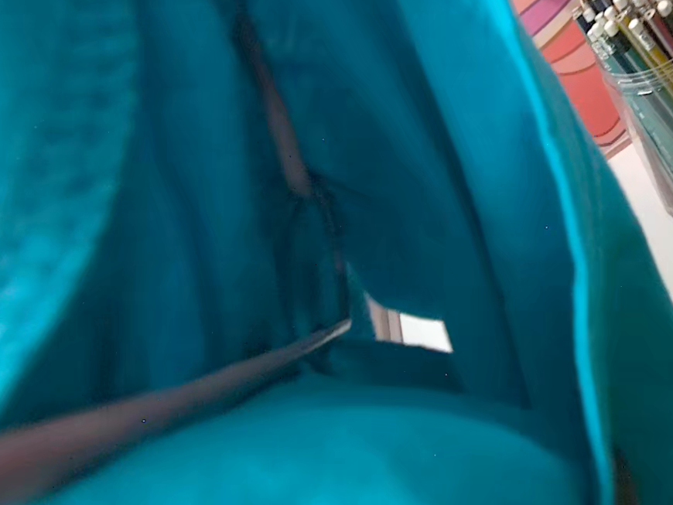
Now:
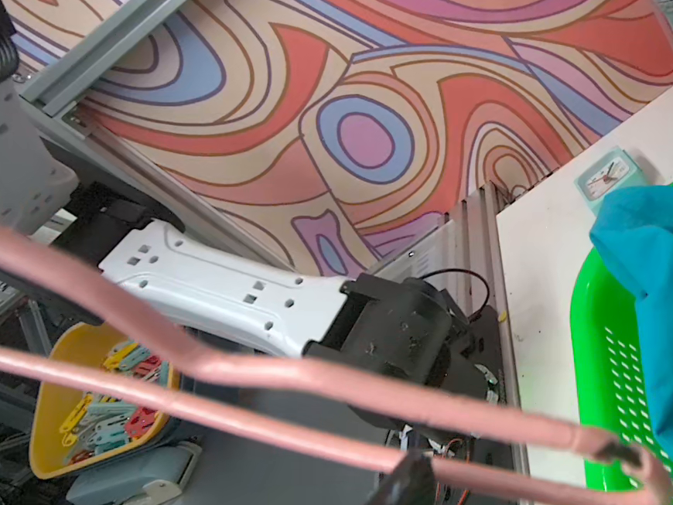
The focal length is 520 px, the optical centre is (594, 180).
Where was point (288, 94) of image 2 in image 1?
hidden
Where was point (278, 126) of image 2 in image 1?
hidden
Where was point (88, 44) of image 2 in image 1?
out of view
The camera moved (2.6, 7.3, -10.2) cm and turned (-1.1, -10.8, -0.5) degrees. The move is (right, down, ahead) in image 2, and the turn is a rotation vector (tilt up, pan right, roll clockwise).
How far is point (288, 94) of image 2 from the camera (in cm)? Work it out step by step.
Match in image 1: hidden, so can't triangulate
Depth by eye ~ 59.2 cm
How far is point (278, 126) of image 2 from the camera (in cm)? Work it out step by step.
Match in image 1: hidden, so can't triangulate
Depth by eye ~ 60.6 cm
